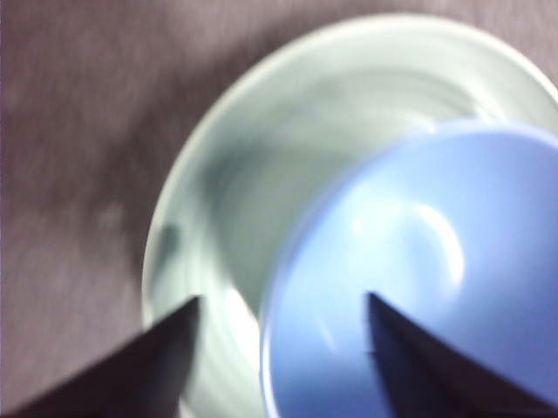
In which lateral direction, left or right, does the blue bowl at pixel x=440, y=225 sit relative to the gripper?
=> Right.
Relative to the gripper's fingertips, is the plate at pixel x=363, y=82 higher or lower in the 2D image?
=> Higher.
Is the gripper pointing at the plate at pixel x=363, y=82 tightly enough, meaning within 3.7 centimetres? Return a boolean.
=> False
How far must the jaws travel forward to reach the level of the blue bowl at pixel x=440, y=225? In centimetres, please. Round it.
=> Approximately 6 centimetres.
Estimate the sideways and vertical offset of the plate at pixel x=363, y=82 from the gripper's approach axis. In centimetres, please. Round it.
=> Right 3 centimetres; up 6 centimetres.
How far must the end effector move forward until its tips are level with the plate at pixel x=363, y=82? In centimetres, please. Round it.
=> Approximately 7 centimetres.
